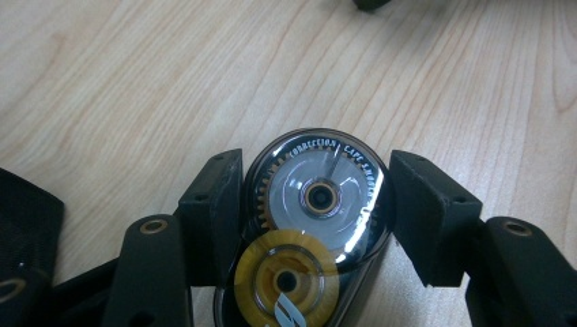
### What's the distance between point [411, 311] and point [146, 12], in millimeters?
178 millimeters

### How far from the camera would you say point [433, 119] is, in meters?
0.126 meters

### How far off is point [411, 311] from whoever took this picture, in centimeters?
9.8 centimeters

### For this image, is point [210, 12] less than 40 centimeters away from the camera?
yep

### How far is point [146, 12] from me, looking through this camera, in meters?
0.150 meters

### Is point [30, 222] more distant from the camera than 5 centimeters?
yep

